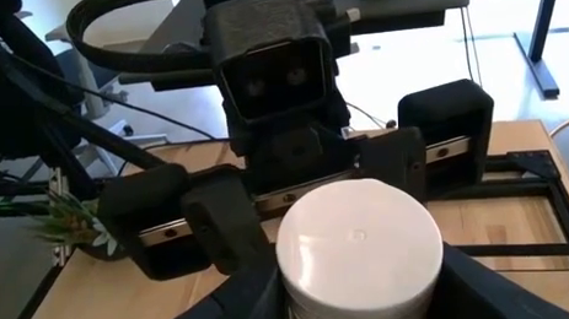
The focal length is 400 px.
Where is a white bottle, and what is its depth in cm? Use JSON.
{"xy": [360, 244], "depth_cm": 9.1}
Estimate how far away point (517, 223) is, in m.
0.543
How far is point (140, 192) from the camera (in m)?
0.174
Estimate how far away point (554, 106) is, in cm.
211.0
